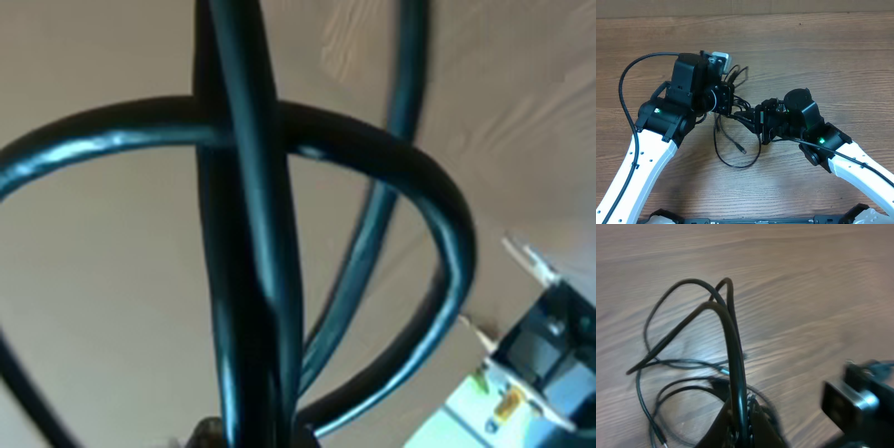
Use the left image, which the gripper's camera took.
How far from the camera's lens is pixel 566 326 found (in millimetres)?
3597

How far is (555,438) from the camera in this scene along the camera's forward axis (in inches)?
142.50

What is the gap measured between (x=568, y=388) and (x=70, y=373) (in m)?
3.26

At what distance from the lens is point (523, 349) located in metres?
3.65

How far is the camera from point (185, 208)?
33.94 inches

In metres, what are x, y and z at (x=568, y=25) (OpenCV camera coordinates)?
(0.145, -0.106, 0.386)

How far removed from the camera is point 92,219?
0.86m

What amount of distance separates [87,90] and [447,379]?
0.55 meters

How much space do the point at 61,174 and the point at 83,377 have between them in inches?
9.54

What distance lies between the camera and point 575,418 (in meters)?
3.61

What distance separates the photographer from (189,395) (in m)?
0.85

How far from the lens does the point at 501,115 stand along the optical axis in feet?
1.85

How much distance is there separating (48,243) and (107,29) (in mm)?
269

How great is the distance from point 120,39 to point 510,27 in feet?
1.84

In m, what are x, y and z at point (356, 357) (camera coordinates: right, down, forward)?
(0.068, 0.156, 0.858)

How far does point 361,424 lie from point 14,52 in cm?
61.1

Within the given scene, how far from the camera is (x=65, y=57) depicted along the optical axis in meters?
0.86

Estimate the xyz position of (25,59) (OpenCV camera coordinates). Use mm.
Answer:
(-333, -201, 861)
